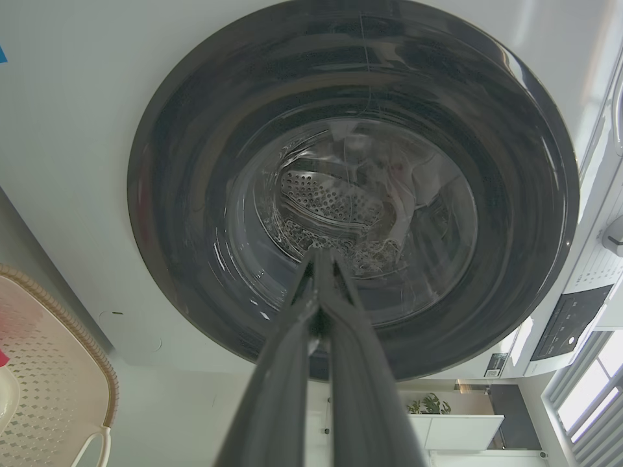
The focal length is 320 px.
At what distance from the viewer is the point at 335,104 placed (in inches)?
11.53

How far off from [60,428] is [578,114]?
695mm

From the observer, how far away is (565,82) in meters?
0.258

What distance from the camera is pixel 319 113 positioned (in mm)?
295

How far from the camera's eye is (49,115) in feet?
1.045

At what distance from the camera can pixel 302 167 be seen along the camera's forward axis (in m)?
0.354

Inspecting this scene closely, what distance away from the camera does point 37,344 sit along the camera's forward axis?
1.158 feet

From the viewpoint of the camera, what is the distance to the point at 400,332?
0.436m

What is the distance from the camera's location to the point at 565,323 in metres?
0.425

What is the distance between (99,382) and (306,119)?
41.4 centimetres

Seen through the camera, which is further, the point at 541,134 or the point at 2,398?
the point at 2,398

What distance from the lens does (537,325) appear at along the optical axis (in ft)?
1.403

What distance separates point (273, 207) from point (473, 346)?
308mm

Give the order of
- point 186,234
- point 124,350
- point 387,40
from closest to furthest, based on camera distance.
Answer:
point 387,40, point 186,234, point 124,350

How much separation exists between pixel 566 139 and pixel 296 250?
30.5 cm

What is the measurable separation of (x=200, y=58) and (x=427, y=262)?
1.055 feet

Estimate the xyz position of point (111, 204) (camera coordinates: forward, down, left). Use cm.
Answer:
(36.2, -3.3, 22.8)

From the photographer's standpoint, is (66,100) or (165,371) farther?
(165,371)

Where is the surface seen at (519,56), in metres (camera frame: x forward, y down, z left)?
(0.254, -0.146, -0.170)

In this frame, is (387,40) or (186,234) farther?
(186,234)

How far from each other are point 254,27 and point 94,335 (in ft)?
1.614

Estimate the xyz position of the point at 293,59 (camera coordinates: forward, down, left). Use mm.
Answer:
(259, -140, 15)

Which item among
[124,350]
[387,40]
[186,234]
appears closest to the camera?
[387,40]
